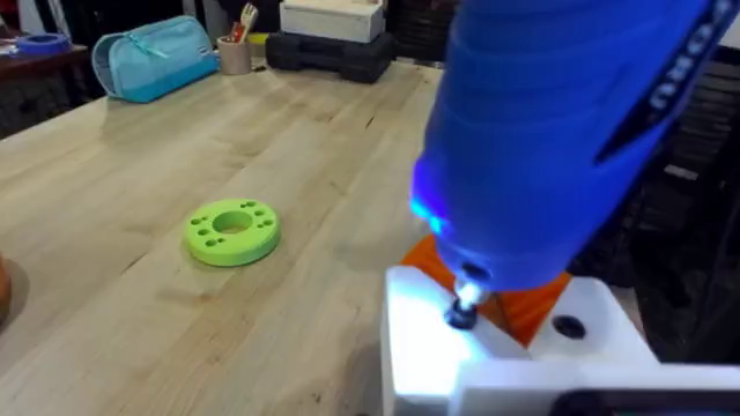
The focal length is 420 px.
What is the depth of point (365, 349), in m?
0.331
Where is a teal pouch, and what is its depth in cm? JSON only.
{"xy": [150, 59], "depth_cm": 67.1}
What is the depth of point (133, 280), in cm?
37.3
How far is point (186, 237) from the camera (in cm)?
39.6
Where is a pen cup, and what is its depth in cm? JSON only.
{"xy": [235, 51], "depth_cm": 79.2}
